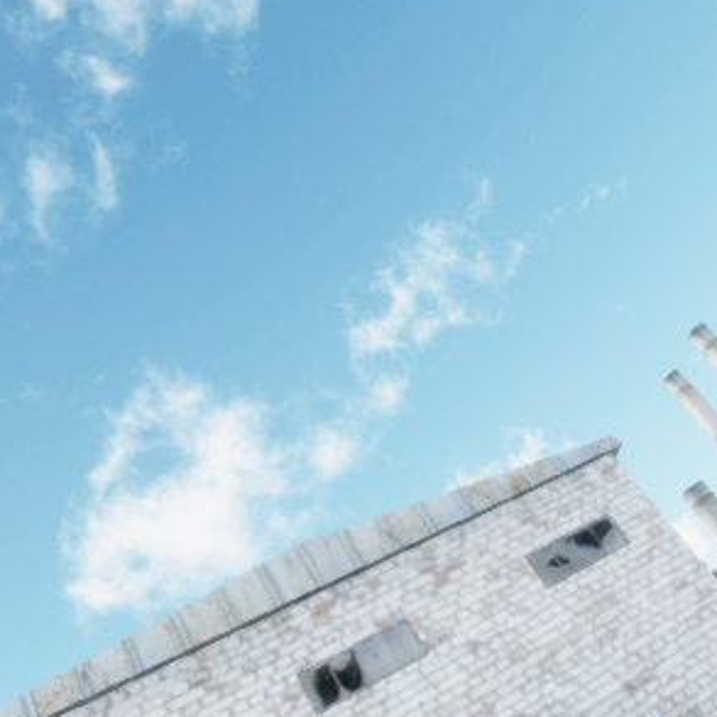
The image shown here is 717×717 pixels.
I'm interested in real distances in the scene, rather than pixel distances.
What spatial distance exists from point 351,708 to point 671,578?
8947mm

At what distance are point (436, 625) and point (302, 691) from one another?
3.47m

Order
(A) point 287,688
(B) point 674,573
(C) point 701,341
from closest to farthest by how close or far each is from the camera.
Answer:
(A) point 287,688
(B) point 674,573
(C) point 701,341

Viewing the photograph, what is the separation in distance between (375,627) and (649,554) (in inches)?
300

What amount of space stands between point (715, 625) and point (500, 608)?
562 cm

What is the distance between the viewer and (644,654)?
700 inches

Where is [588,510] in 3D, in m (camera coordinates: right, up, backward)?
(6.38, -4.28, -20.50)

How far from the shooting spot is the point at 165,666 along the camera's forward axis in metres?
17.3

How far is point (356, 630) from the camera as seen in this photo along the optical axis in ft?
59.1

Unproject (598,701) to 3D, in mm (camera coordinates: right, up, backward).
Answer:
(5640, -8099, -16977)

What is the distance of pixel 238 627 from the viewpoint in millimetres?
17786

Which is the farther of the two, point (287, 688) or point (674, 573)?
point (674, 573)

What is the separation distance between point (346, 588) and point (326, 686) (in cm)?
923

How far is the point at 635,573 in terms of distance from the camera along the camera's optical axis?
19.2m

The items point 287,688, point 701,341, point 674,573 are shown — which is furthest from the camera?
point 701,341

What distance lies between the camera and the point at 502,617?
60.1 ft

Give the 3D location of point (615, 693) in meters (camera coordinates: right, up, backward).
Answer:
(6.10, -8.00, -17.10)

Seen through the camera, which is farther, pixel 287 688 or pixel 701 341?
pixel 701 341

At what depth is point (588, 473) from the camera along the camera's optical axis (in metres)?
21.3

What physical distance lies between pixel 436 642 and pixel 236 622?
4648 millimetres

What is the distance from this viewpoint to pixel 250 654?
57.6ft

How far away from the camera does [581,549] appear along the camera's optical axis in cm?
2435
